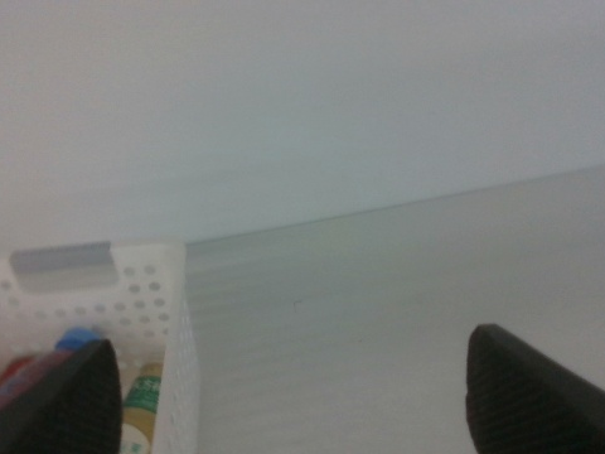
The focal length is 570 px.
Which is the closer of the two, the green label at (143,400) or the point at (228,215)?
The closer one is the green label at (143,400).

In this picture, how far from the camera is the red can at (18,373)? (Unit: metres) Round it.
Around 0.39 metres.

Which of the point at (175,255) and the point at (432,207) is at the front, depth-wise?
The point at (175,255), it seems.

